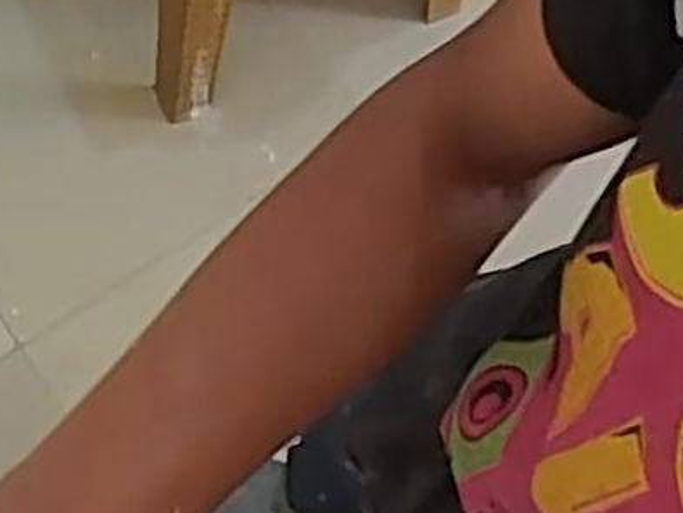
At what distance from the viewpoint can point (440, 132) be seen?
42.5 centimetres

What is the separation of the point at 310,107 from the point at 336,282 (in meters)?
1.303

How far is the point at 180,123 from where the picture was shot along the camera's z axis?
65.56 inches

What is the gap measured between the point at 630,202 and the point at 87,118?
142.3 cm

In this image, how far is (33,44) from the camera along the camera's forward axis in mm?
1724

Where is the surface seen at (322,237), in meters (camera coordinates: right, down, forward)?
(-0.007, -0.007, 0.430)

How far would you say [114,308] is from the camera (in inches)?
63.15

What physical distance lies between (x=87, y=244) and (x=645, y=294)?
4.415 ft

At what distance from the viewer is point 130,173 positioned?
65.02 inches

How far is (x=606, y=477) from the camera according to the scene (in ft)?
1.144

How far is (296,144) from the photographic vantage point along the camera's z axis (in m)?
1.686

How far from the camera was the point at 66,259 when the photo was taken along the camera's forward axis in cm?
160.9

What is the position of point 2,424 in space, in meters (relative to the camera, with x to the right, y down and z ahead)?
(-0.442, 0.221, 1.530)

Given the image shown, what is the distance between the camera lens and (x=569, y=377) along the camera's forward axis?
0.393m

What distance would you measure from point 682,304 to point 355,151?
15.2 centimetres

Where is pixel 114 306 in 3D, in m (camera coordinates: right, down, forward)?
(-0.308, 0.069, 1.604)

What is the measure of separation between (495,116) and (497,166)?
21 mm
